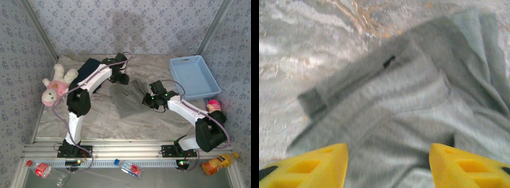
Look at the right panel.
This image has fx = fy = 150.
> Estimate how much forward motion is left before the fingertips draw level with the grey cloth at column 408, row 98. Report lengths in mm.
83
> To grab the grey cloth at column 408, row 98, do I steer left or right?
right
